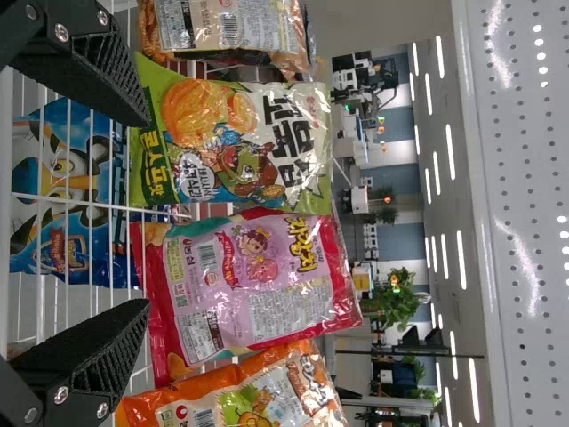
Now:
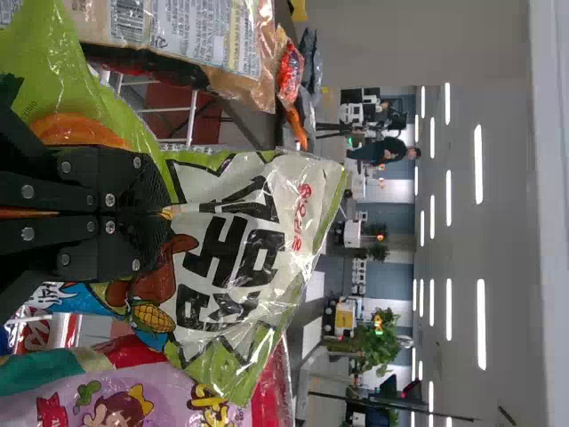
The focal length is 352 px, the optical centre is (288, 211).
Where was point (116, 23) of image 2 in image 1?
[224, 36]
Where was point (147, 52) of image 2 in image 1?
[239, 49]
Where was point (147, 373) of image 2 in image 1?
[264, 221]
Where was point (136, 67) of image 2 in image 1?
[231, 58]
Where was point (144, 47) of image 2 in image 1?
[238, 47]
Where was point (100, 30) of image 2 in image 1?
[217, 42]
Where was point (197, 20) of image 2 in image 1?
[263, 25]
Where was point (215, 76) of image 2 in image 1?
[274, 56]
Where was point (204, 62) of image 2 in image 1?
[269, 49]
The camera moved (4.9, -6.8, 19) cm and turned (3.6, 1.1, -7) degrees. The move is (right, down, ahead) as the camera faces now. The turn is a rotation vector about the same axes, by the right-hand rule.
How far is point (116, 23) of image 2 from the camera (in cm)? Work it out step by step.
Match in image 1: (224, 36)
Lens distortion: small
Without the rotation = (224, 36) rotated by (-3.6, -1.1, 7) degrees = (239, 56)
Shift in x = 239 - 116 = 123 px
Pixels from centre = 239 - 288 = -49 px
Depth = (focal length * move right - pixels from centre * move ahead) / shift = (352 * 4.9 - (-49) * 19) / 123 = (1724.8 - (-931)) / 123 = 2655.8 / 123 = 21.6 cm
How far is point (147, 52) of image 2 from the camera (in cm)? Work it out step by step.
Match in image 1: (239, 49)
Lens distortion: small
Without the rotation = (239, 49) rotated by (-3.6, -1.1, 7) degrees = (252, 70)
Shift in x = 252 - 147 = 105 px
Pixels from centre = 252 - 288 = -36 px
Depth = (focal length * move right - pixels from centre * move ahead) / shift = (352 * 4.9 - (-36) * 19) / 105 = (1724.8 - (-684)) / 105 = 2408.8 / 105 = 22.9 cm
